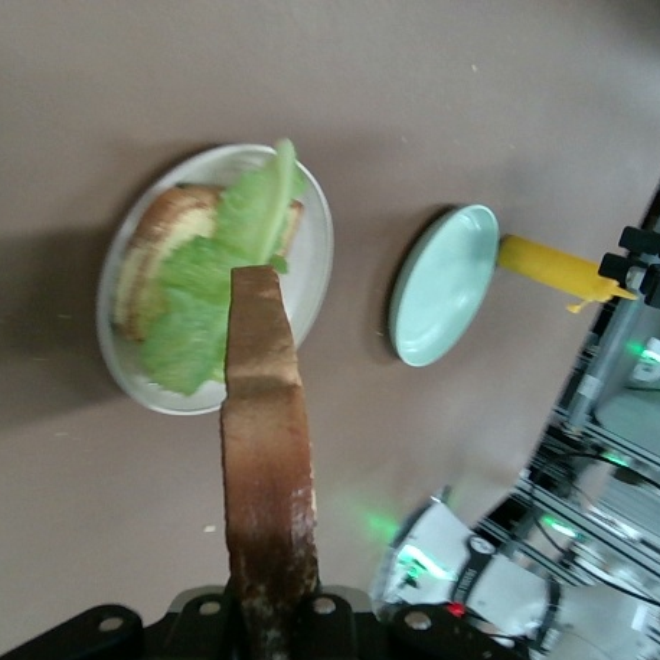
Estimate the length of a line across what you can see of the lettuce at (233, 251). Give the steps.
Actual span ≈ 16.3 cm
Opposite edges: (156, 382), (293, 150)
Span in pixels = √((293 − 156)² + (382 − 150)²) = 269 px
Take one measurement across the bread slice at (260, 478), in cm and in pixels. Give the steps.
Actual span ≈ 2.0 cm
Opposite edges: (223, 481), (311, 476)
Span in pixels = √((311 − 223)² + (481 − 476)²) = 88 px
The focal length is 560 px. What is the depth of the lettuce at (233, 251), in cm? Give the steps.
Distance = focal length × actual span ÷ span in pixels = 560 × 16.3 ÷ 269 = 33.9 cm
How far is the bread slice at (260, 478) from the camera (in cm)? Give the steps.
Distance = focal length × actual span ÷ span in pixels = 560 × 2.0 ÷ 88 = 12.7 cm
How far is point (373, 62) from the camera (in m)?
0.445
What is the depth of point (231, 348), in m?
0.156
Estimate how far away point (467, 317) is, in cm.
74.0
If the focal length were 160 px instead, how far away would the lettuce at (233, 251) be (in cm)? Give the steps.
Distance = focal length × actual span ÷ span in pixels = 160 × 16.3 ÷ 269 = 9.7 cm
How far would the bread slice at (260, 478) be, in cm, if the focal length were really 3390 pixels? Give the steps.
Distance = focal length × actual span ÷ span in pixels = 3390 × 2.0 ÷ 88 = 77.0 cm
